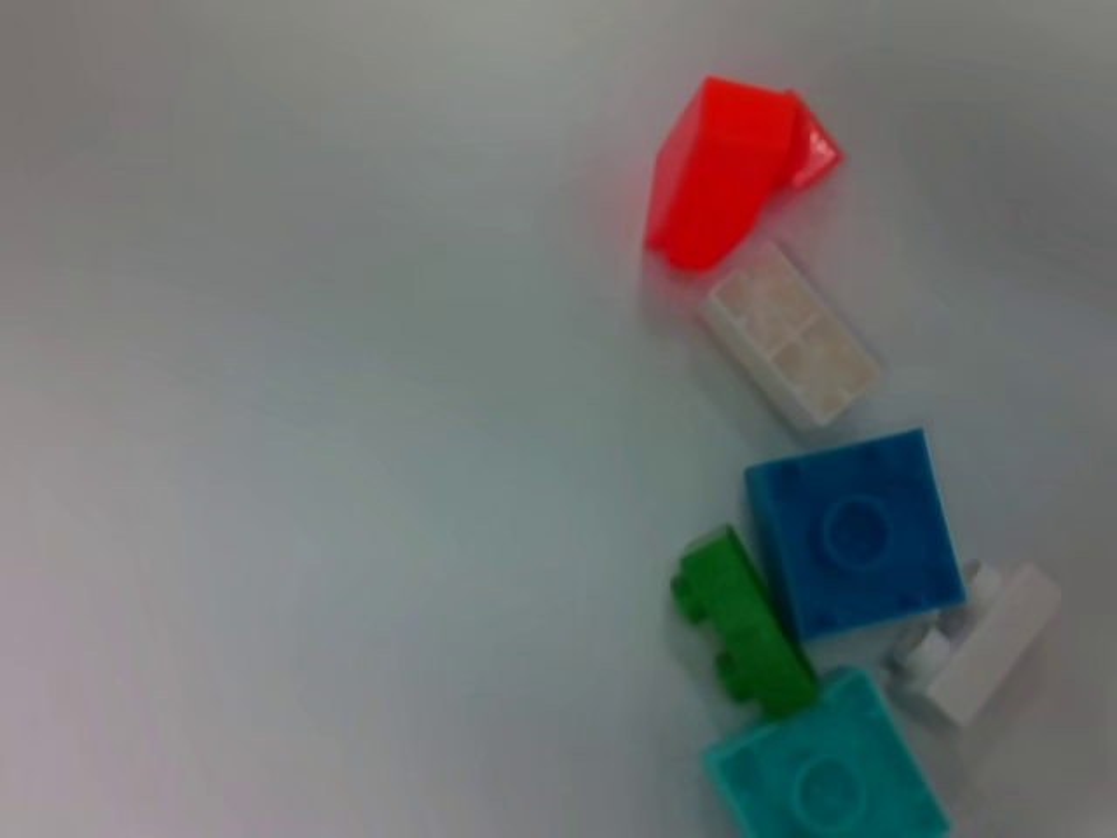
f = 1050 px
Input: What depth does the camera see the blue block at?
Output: 0.186 m
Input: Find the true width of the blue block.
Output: 0.033 m
